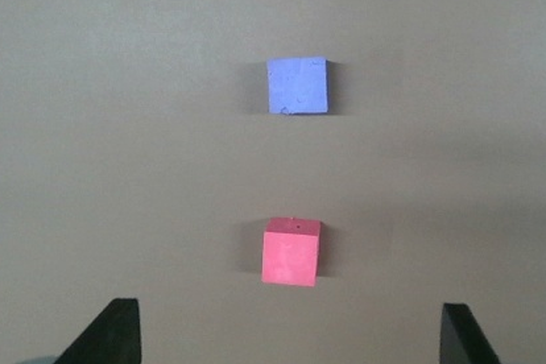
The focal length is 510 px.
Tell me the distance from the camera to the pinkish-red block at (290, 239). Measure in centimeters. 56.2 cm
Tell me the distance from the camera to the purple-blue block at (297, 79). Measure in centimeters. 54.3 cm
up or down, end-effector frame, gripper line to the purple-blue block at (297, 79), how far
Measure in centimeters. 9.1 cm up
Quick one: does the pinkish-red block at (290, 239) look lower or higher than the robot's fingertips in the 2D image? higher
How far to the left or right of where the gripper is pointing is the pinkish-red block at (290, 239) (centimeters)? 2.6 cm to the left
